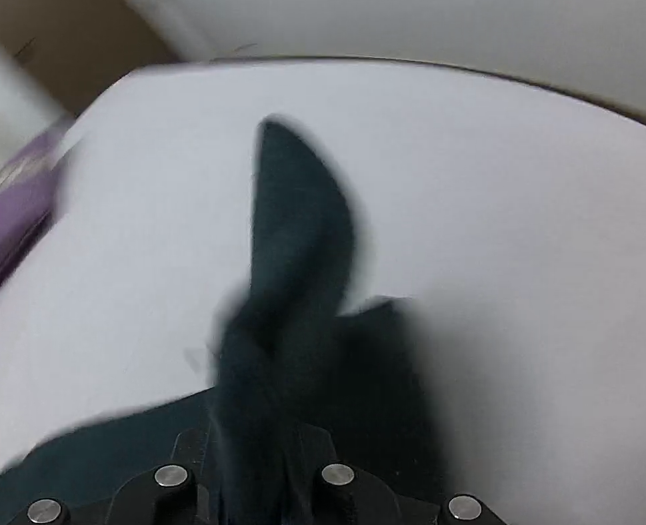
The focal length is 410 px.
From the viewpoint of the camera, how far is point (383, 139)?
0.33 meters

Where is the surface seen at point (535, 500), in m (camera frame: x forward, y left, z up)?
(0.138, -0.099, -0.099)

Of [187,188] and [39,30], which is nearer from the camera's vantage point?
[187,188]

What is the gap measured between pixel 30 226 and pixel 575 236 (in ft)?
2.58

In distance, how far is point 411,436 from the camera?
183 millimetres

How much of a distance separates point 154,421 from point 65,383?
190 millimetres

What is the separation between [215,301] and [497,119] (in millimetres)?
267

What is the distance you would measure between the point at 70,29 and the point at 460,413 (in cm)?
275.1

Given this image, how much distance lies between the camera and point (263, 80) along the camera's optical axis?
1.753 feet

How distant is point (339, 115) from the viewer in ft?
1.25

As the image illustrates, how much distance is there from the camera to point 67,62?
1.95 m

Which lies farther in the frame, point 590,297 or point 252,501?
point 590,297

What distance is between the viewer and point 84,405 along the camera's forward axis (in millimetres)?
314

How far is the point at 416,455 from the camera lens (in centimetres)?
17.6

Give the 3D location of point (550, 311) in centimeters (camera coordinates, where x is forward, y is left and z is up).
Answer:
(18.9, -12.1, -2.3)

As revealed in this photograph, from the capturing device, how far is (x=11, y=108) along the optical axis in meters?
1.81

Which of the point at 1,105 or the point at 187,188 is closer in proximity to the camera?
the point at 187,188

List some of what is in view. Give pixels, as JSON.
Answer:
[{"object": "sleeve", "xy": [297, 275]}]
